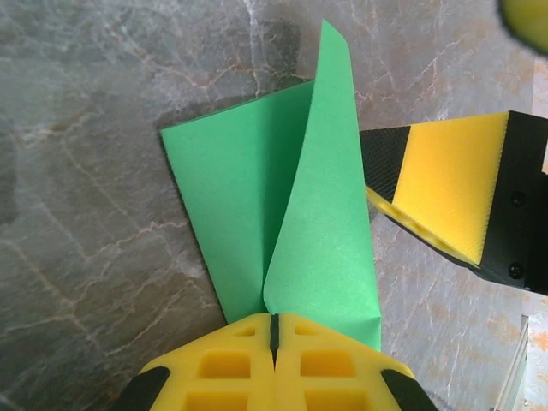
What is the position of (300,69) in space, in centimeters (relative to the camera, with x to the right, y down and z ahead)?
(1.0, -4.2, 10.3)

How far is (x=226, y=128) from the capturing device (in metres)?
0.081

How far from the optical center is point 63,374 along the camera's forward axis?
6.1cm

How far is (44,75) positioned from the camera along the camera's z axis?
0.056 m

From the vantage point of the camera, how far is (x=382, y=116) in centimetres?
14.2

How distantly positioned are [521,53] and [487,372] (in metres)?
0.335

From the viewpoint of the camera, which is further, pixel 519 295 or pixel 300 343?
pixel 519 295

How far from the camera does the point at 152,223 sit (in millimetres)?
72

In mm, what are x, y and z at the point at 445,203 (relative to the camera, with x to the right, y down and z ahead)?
(63, -1, 120)

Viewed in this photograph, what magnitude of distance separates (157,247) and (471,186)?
0.357ft

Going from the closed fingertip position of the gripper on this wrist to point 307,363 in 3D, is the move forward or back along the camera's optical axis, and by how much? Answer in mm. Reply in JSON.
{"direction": "back", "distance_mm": 23}

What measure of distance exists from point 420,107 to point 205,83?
132 millimetres

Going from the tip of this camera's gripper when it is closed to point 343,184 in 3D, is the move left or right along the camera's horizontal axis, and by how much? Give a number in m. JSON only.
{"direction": "right", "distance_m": 0.020}

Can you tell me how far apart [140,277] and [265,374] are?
32mm

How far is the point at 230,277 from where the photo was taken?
86 mm

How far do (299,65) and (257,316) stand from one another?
7.4 centimetres

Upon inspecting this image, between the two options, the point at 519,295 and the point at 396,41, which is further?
the point at 519,295

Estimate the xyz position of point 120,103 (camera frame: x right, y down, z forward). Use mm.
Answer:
(-29, -20, 65)

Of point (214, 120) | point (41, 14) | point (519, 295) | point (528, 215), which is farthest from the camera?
point (519, 295)

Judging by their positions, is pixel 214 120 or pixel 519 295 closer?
pixel 214 120

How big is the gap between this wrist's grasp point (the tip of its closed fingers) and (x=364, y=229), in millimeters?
39

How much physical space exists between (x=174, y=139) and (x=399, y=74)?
12.0cm

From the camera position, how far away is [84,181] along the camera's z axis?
62 millimetres

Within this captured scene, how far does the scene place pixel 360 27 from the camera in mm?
125

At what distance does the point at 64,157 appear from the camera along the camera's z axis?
0.059 m

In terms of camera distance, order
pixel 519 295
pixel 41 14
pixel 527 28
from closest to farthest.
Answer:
pixel 527 28, pixel 41 14, pixel 519 295

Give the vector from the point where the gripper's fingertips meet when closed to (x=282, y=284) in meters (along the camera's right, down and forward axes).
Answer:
(0.002, -0.013, 0.000)
